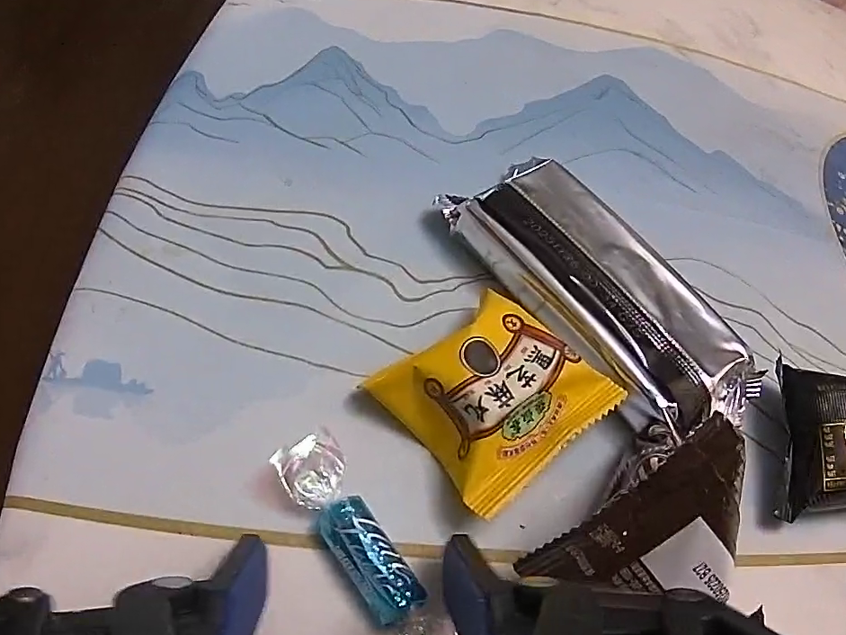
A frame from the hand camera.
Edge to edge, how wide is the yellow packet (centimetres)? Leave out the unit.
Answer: 4.8
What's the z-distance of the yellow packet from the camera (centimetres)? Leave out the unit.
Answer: 17.2
